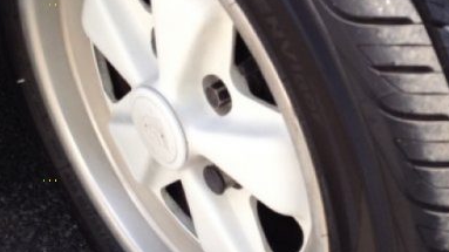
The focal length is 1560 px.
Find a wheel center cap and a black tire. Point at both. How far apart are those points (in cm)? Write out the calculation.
Wheel center cap: pixel (158, 127), depth ≈ 131.0 cm
Black tire: pixel (358, 68), depth ≈ 108.4 cm
Difference in the image plane ≈ 16.2 cm
Depth difference = 131.0 − 108.4 = 22.6 cm
Total distance = √(difference in the image plane² + depth difference²) = √(16.2² + 22.6²) = 27.8 cm
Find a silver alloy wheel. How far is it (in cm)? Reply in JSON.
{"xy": [171, 114], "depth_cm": 129.3}
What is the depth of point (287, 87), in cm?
112.7
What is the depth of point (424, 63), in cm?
108.4
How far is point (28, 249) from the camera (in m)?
1.564
